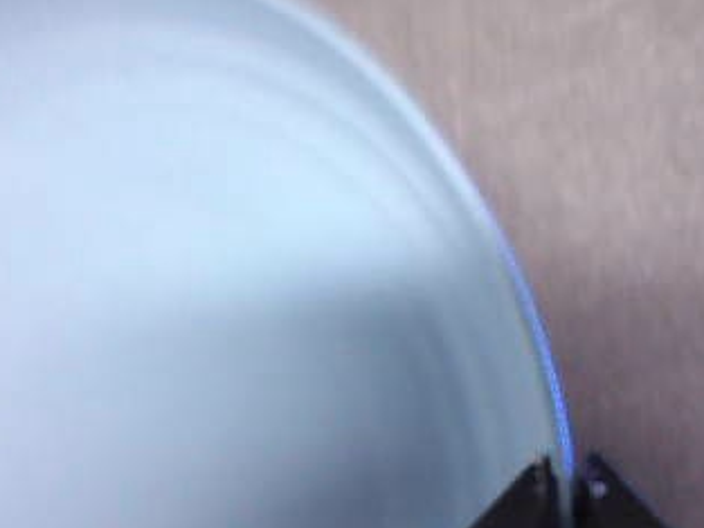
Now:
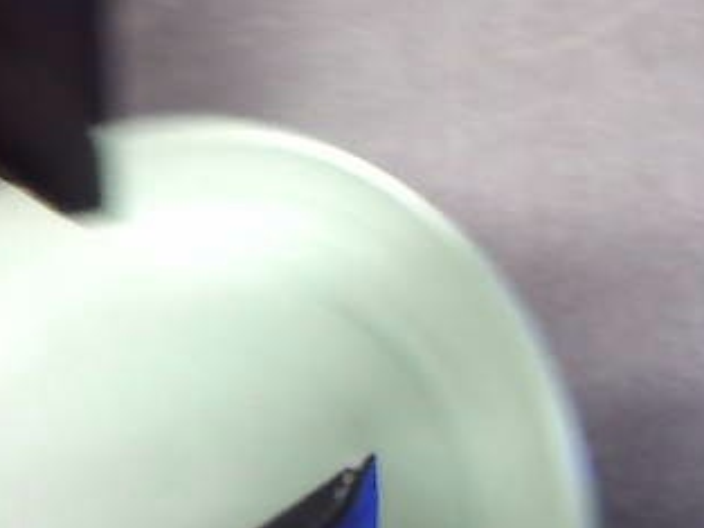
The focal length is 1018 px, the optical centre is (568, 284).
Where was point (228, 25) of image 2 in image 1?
hidden
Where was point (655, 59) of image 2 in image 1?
[688, 24]
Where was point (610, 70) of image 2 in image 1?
[635, 40]
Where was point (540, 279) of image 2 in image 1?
[558, 287]
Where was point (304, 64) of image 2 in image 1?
hidden
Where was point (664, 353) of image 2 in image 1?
out of view
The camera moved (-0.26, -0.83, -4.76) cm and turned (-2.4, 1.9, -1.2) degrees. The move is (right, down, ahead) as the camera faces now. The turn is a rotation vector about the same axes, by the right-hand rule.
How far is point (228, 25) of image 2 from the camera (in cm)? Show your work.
In image 1: hidden, so can't triangulate
Estimated depth: about 35.7 cm
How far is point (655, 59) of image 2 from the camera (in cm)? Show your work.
In image 1: (688, 24)
Lens distortion: small
With the camera's turn undone = (688, 24) rotated by (2.4, -1.9, 1.2) degrees = (661, -19)
Disparity in y = -19 - 59 = -78 px
Pixels from centre = -19 - 284 = -303 px
Depth = (focal length * move down - pixels from centre * move ahead) / disparity = (1018 * (-0.83) - (-303) * (-4.76)) / (-78) = (-844.94 - 1442.28) / (-78) = -2287.22 / (-78) = 29.3 cm
